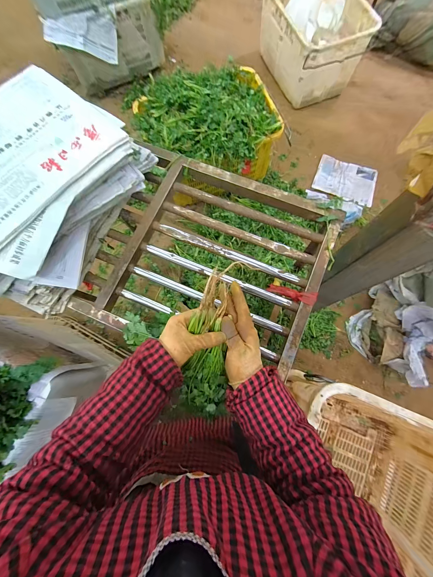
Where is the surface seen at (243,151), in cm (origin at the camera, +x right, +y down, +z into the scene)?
(13.4, -66.0, 114.9)

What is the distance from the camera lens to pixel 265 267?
544 mm

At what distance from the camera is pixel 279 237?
141.6 cm

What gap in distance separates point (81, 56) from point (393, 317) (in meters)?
2.629

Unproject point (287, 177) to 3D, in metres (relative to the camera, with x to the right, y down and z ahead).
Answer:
(0.501, -0.768, 1.636)

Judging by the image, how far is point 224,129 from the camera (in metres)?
1.150

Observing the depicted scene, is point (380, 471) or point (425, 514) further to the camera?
point (380, 471)

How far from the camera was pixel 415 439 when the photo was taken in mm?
757

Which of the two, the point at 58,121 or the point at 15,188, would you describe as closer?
the point at 15,188

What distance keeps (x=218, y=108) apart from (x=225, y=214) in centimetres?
49.4

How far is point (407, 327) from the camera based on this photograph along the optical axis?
1271mm

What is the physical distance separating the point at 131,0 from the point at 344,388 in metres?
2.353

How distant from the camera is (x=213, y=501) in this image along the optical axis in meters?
0.242

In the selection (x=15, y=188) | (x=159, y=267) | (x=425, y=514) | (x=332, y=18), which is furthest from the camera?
(x=332, y=18)

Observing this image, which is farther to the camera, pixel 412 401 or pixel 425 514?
pixel 412 401

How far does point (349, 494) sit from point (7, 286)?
67.6cm

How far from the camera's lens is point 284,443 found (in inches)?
12.42

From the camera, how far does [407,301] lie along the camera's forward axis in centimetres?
123.3

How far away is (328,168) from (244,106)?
2.669 feet

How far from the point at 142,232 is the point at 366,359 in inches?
55.77

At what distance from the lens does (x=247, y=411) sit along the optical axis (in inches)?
13.49

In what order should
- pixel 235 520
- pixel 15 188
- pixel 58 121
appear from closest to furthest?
1. pixel 235 520
2. pixel 15 188
3. pixel 58 121

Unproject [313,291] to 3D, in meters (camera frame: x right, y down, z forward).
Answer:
(0.214, 0.008, 0.502)
